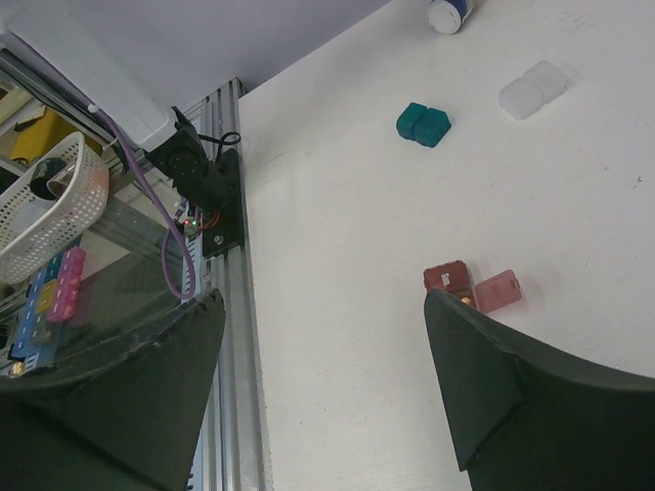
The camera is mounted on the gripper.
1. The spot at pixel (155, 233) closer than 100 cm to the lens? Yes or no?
Yes
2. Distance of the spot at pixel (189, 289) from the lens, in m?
I'd say 0.565 m.
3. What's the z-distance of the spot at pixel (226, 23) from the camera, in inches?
Its depth is about 28.0 in.
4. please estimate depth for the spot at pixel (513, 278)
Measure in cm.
Roughly 32.2 cm.
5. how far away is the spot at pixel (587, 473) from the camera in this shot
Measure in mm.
About 62 mm from the camera.
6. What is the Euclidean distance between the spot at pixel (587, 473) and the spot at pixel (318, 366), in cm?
They're about 36.4 cm apart.
